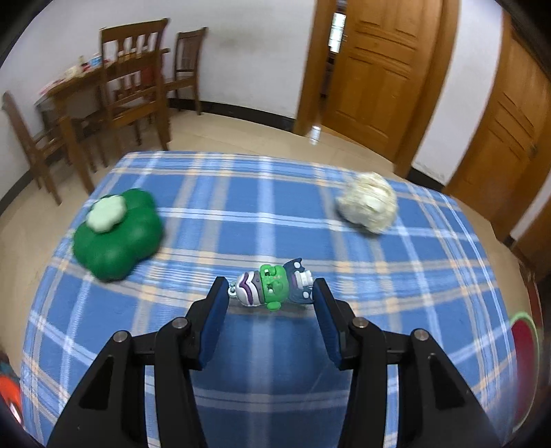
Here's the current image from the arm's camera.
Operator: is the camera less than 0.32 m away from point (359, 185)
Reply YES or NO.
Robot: YES.
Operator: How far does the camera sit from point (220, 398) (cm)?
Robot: Point (220, 398) sits 9.5 cm from the camera.
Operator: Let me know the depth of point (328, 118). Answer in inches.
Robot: The z-distance from the camera to point (328, 118) is 69.2 in.
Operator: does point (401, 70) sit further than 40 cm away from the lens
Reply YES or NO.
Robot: YES.
